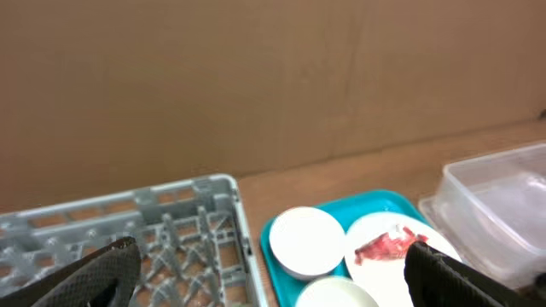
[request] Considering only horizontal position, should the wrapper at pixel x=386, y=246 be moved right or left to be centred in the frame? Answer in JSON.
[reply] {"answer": "left"}
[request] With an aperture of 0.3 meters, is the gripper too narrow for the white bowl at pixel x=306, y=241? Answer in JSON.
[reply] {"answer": false}
